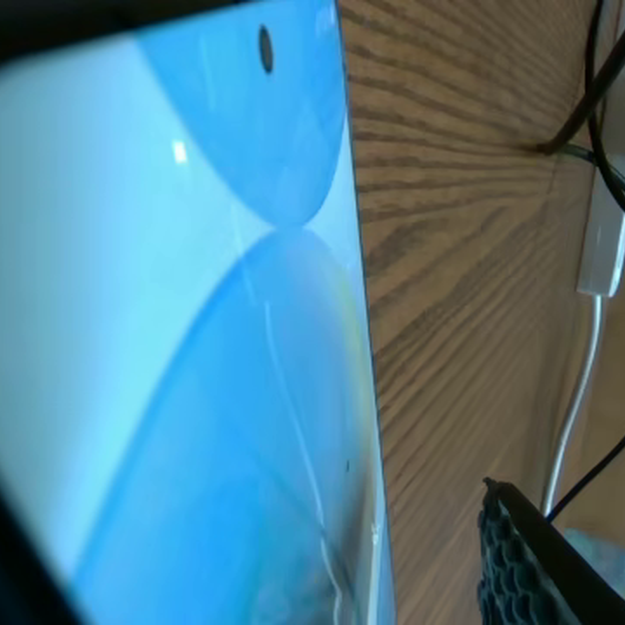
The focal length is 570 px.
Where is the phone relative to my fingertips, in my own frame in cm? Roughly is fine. 2 centimetres to the left / 6 centimetres up / 2 centimetres back
